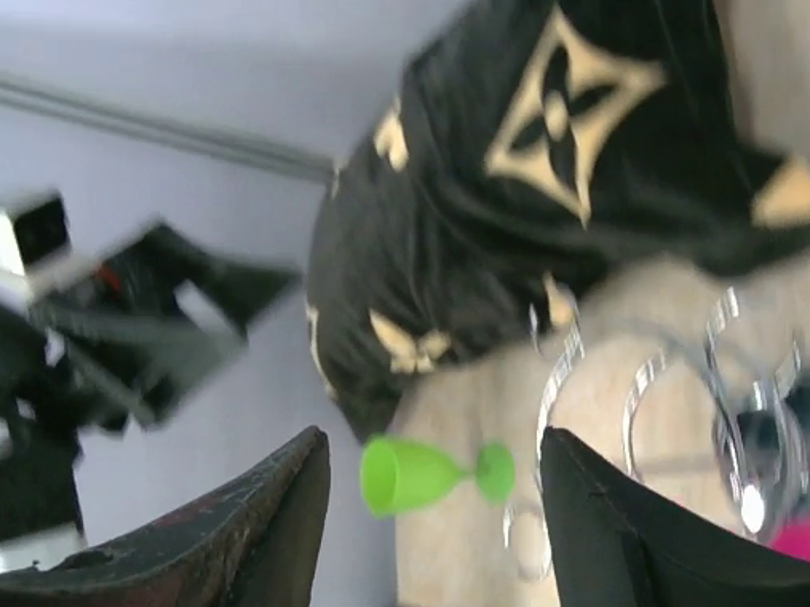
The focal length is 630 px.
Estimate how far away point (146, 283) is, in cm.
41.8
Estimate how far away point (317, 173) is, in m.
1.038
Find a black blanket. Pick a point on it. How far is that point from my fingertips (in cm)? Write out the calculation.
Where the fingertips would meet: at (437, 437), depth ≈ 14.9 cm
Black blanket: at (555, 142), depth ≈ 46.8 cm
Ahead = object depth − fingertip depth = 46.8 − 14.9 = 31.9 cm
Right of the fingertips ≈ 8.0 cm
Down from the fingertips ≈ -17.7 cm
Straight-line distance = √(ahead² + right² + down²) = √(31.9² + 8.0² + (-17.7)²) = 37.3 cm
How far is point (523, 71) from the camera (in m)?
0.484
